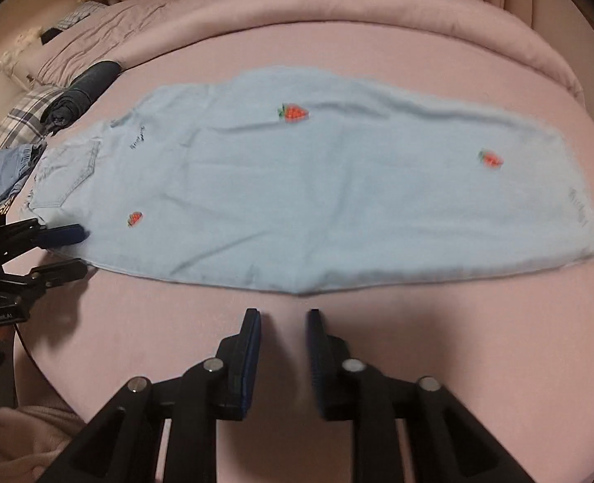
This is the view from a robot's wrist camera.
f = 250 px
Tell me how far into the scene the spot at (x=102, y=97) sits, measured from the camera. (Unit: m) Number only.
0.388
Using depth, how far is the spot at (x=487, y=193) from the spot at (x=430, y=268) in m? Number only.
0.063
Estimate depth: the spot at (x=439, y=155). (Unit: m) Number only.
0.132
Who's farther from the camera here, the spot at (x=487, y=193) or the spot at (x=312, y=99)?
spot at (x=312, y=99)
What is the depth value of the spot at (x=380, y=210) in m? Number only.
0.121
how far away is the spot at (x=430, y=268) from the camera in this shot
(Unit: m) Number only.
0.105
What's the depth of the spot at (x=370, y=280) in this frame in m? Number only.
0.107
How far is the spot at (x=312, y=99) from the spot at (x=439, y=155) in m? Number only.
0.104
